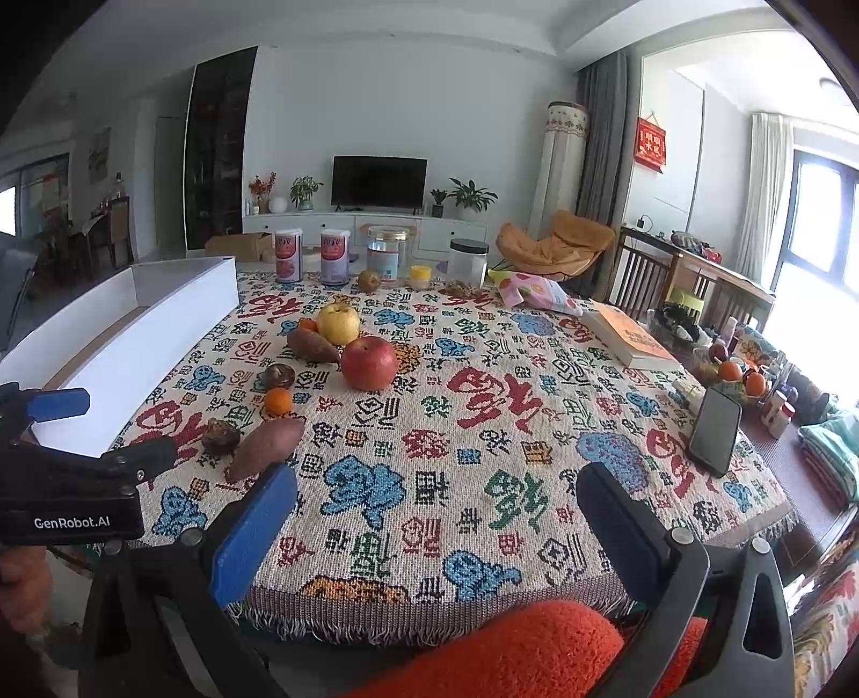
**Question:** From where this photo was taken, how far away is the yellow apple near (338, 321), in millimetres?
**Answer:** 449 mm.

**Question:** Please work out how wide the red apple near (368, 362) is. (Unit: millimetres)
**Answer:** 66 mm.

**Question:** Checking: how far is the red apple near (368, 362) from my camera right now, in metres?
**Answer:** 0.36 m.

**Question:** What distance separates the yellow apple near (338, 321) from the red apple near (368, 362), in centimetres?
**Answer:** 12 cm.

